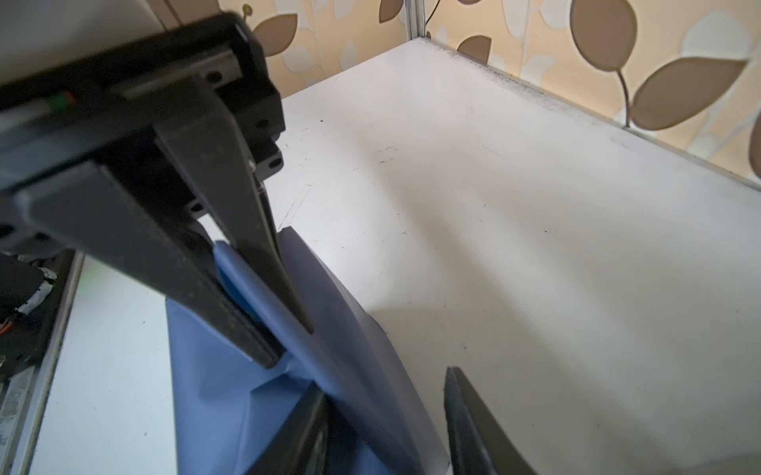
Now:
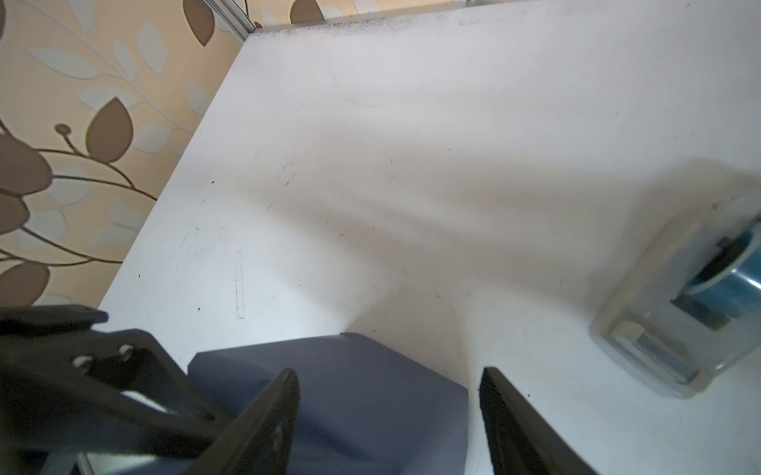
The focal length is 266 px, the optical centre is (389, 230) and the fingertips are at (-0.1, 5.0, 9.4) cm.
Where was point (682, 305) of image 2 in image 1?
out of view
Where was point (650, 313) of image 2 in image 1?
out of view
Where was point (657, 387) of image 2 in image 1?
out of view
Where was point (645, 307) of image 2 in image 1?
out of view
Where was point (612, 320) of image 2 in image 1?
out of view
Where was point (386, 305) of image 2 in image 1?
[410, 319]
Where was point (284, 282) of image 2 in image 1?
[331, 236]
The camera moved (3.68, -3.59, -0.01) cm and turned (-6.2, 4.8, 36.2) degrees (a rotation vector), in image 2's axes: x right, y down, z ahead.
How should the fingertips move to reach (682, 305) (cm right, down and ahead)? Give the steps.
In image 1: out of view, so can't triangulate
Depth by eye ≈ 15.1 cm
Right of the camera ≈ 16.7 cm
Down from the camera ≈ 4.0 cm
From the fingertips = (right, down, depth) - fingertips = (16.7, 4.0, 15.1) - (-0.1, 5.0, 9.4) = (16.8, -1.0, 5.7) cm
Between the fingers? no
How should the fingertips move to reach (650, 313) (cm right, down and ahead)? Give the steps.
In image 1: out of view, so can't triangulate
Depth by eye ≈ 15.8 cm
Right of the camera ≈ 15.5 cm
Down from the camera ≈ 4.6 cm
From the fingertips = (right, down, depth) - fingertips = (15.5, 4.6, 15.8) - (-0.1, 5.0, 9.4) = (15.6, -0.4, 6.4) cm
Between the fingers? no
